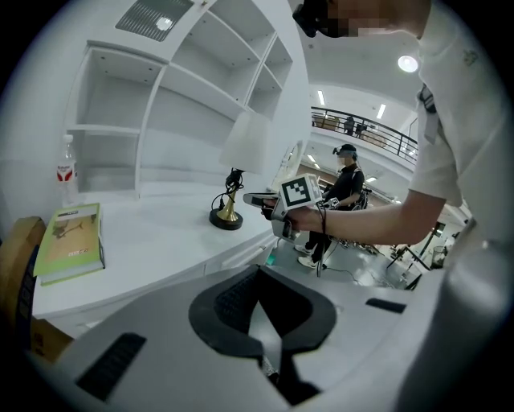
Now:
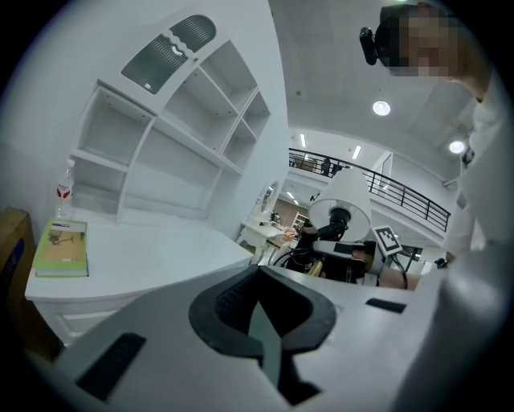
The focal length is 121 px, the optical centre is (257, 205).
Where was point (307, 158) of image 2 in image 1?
[328, 116]
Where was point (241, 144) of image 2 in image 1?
[263, 96]
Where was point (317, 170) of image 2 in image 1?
[340, 129]
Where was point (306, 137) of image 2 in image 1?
[324, 94]
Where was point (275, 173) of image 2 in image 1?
[298, 132]
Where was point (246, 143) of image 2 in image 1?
[269, 95]
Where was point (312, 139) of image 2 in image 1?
[331, 96]
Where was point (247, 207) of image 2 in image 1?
[273, 169]
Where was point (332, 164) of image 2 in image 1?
[357, 123]
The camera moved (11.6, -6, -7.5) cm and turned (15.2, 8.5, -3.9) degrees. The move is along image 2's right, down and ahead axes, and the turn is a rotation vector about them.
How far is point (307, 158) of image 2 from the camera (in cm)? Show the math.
In image 1: (328, 116)
Lens distortion: too large to triangulate
Estimated depth: about 460.5 cm
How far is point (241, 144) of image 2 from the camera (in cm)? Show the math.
In image 1: (263, 96)
Lens distortion: too large to triangulate
Estimated depth: about 103.6 cm
